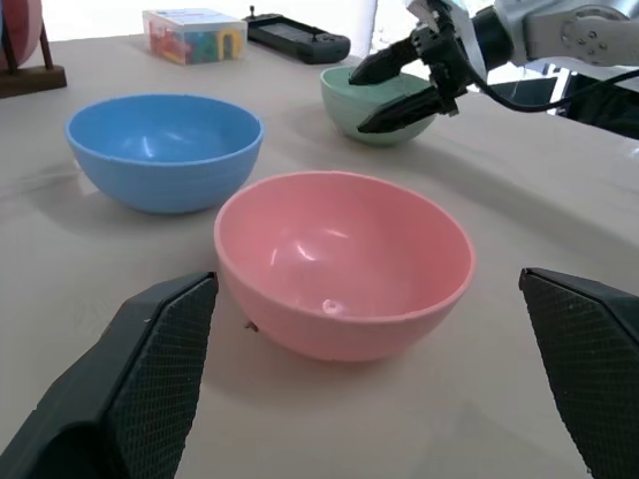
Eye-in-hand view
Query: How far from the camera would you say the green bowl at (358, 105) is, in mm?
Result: 440 millimeters
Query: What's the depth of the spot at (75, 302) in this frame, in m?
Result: 0.25 meters
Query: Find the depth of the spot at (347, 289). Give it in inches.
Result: 11 inches
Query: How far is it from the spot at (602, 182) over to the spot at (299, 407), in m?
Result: 0.40 meters
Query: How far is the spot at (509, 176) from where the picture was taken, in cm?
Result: 44 centimeters
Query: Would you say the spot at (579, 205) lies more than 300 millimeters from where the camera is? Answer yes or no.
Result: yes
